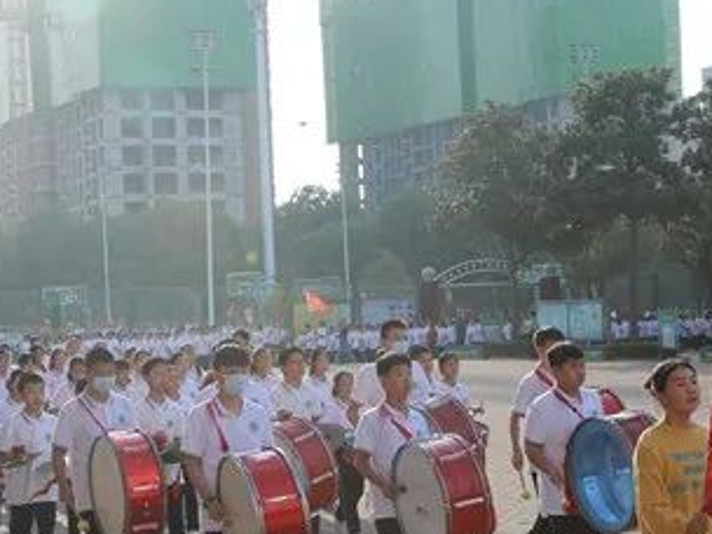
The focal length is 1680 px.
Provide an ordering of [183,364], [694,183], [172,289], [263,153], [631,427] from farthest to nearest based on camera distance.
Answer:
[172,289], [263,153], [694,183], [183,364], [631,427]

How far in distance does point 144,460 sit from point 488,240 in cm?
6348

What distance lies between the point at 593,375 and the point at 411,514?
30.1 metres

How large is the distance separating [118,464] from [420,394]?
16.5 ft

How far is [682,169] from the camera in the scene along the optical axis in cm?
4922

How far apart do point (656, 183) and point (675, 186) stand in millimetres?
538

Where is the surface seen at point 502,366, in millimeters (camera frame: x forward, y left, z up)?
(46734, -4059, -2768)

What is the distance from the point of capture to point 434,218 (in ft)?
203

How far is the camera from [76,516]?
10881 millimetres

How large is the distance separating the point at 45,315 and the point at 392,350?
173ft

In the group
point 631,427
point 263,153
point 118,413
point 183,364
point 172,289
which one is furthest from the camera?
point 172,289

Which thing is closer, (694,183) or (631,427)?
(631,427)

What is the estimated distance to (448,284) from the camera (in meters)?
60.4

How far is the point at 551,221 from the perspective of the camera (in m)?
49.9

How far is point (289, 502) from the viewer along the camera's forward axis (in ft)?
29.2

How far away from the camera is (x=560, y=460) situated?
984 centimetres

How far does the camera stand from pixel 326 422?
1479 centimetres

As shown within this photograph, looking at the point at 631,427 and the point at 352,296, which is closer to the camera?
the point at 631,427

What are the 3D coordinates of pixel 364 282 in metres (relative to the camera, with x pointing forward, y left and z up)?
(78.46, -0.37, -0.72)

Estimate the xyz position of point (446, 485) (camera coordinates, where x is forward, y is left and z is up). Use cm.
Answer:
(900, -48, -118)

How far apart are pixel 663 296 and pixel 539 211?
21.2 metres

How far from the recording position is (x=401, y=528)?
9330mm

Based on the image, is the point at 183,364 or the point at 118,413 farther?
the point at 183,364
